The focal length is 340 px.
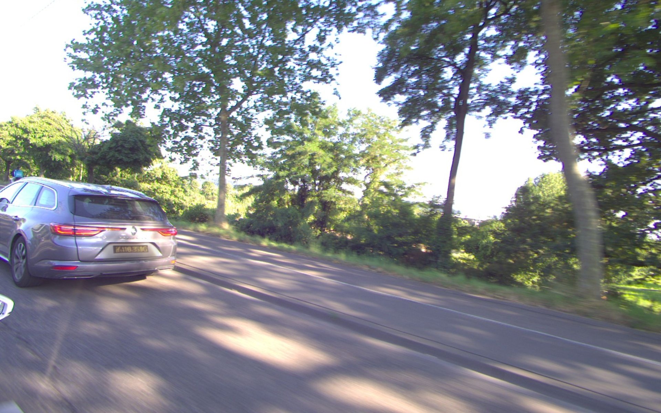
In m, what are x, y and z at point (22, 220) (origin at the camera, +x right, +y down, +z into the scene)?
(-4.20, 0.07, 4.62)

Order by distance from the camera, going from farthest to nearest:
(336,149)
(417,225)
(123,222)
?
(336,149) > (417,225) > (123,222)

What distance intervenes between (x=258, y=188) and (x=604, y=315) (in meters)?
27.3

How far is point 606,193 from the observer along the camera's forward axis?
589 inches

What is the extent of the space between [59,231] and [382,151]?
2530cm

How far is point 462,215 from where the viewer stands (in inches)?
610

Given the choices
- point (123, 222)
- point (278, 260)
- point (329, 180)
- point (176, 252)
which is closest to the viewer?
point (123, 222)

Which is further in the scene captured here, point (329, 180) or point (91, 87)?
point (329, 180)

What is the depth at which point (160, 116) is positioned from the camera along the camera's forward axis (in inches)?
498

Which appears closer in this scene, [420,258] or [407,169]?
[420,258]

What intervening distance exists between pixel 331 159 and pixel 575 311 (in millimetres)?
22968

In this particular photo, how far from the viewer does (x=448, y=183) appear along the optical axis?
14.2 m

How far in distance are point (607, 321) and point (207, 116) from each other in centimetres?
1264

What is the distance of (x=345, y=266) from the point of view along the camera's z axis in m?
8.20

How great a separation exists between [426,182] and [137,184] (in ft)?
78.2

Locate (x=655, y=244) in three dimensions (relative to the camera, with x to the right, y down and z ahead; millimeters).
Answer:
(10660, 900, 11195)

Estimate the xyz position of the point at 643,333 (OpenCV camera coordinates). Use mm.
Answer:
(4827, 1755, 5264)

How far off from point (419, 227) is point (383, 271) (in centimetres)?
842

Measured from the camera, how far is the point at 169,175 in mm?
31818

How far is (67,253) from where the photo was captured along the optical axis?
12.7 ft

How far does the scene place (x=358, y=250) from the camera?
18114 mm

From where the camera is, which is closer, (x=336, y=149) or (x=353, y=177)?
(x=336, y=149)

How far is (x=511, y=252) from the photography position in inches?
547
